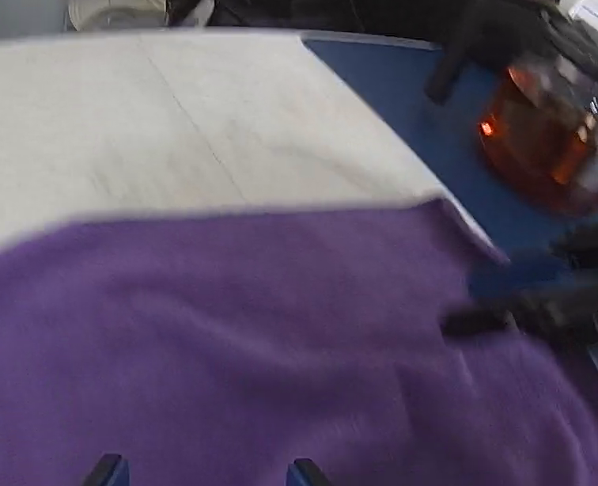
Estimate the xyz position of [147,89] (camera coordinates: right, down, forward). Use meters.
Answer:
(-0.104, -0.112, 0.401)

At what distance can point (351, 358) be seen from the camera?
0.892 feet

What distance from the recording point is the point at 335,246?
0.329 meters

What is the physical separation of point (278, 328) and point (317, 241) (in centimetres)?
7.2

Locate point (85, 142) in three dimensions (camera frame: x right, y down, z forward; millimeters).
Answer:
(-128, -64, 339)

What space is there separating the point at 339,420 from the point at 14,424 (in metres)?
0.135

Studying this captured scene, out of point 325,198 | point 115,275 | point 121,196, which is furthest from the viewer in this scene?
point 325,198

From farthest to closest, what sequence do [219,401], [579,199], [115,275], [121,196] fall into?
1. [579,199]
2. [121,196]
3. [115,275]
4. [219,401]

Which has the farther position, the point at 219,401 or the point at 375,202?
the point at 375,202

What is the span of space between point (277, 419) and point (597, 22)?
280.9 cm

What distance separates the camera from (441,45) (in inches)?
25.87

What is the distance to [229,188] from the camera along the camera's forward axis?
0.341 meters

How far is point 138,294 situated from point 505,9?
0.343 meters

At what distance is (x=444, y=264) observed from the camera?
34.6cm

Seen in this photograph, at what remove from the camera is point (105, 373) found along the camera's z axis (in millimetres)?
228

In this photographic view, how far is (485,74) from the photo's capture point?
605mm

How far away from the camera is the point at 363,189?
380 mm

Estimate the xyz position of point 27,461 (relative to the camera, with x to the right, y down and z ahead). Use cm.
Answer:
(-9.9, 7.9, 18.9)

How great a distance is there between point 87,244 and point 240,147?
13.4cm

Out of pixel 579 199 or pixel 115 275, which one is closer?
pixel 115 275

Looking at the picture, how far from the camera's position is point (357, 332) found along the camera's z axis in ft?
0.938

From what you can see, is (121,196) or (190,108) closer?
(121,196)

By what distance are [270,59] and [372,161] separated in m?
0.146
